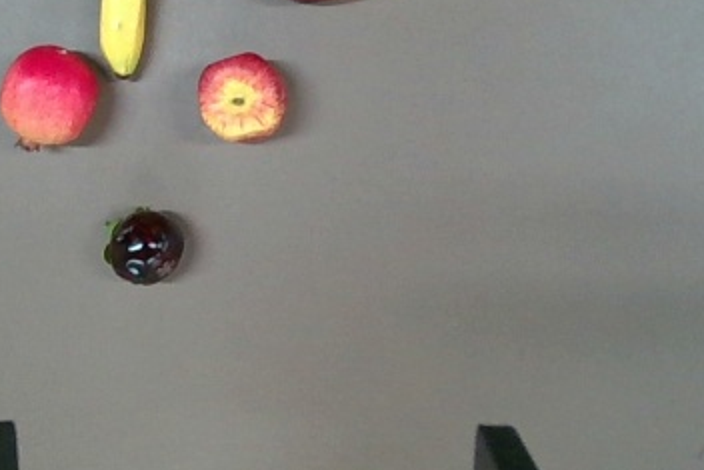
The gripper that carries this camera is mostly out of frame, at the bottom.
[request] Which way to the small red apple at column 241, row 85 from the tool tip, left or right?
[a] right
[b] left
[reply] [b]
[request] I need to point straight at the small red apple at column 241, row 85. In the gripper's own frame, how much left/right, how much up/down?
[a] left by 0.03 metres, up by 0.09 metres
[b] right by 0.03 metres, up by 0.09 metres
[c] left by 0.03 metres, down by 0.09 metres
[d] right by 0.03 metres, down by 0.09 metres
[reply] [a]
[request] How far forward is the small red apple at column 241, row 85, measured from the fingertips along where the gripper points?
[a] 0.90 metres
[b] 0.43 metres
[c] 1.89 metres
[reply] [b]
